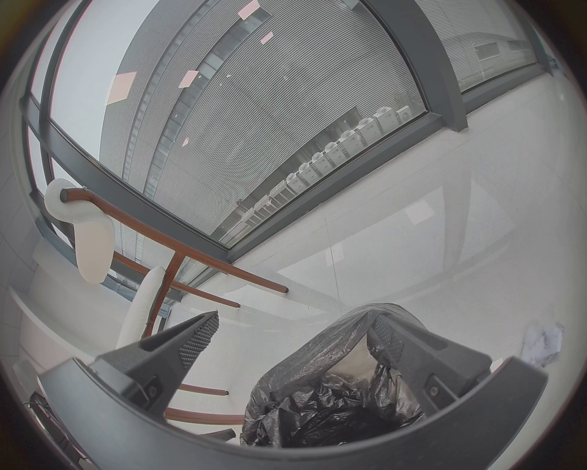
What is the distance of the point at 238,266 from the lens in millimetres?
999

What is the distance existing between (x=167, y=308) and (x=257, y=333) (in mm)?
2510

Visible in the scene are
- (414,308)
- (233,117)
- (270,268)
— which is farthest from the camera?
(270,268)

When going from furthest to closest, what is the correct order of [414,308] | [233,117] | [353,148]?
[353,148] → [233,117] → [414,308]

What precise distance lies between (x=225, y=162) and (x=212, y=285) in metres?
0.97

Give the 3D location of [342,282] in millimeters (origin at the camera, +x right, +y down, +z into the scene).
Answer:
(148, 139, 448)

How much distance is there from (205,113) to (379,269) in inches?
32.44

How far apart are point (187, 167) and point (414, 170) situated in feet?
3.18

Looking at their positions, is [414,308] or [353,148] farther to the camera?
[353,148]

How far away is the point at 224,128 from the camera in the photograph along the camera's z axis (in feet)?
1.78

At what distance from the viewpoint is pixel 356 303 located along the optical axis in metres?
0.38

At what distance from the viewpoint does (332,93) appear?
0.45 m

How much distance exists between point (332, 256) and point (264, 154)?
507mm

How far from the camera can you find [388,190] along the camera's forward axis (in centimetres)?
48.6

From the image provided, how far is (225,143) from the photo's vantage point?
591mm

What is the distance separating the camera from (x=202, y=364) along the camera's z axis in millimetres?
718

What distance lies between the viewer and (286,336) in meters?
0.48

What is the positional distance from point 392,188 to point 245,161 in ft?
2.01

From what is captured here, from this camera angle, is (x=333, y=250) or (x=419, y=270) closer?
(x=419, y=270)

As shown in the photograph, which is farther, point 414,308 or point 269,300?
point 269,300

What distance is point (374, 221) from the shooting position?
0.47 m

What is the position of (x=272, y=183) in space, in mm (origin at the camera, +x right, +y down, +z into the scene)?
(-100, -256, 748)

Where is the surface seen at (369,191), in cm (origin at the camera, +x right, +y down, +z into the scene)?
(28.8, -16.6, 55.1)
